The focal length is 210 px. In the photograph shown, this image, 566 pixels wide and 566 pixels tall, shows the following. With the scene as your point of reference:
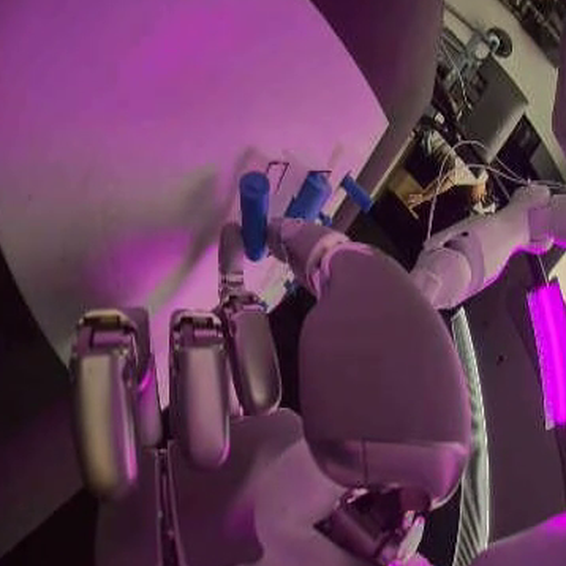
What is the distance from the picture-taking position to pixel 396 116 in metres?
0.277

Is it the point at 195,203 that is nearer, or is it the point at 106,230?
the point at 106,230

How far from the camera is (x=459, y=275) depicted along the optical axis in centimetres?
28.9

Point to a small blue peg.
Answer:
(255, 215)

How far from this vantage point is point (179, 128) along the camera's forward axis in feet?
0.217

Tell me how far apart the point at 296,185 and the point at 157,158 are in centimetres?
8.9

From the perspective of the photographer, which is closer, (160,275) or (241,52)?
(241,52)

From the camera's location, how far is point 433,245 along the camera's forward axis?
0.338 m

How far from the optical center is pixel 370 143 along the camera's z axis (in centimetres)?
25.7

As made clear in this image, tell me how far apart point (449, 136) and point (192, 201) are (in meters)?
0.840

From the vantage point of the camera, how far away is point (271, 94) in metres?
0.088

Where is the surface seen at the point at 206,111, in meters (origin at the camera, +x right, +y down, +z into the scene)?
(-0.030, -0.054, 0.070)

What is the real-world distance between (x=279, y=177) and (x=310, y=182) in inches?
1.03

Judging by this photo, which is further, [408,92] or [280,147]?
[408,92]

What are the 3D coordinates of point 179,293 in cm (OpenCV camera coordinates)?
(-7.0, 0.5, 13.5)

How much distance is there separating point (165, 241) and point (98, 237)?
0.035m

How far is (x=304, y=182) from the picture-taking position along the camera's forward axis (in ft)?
0.443

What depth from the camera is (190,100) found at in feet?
0.204
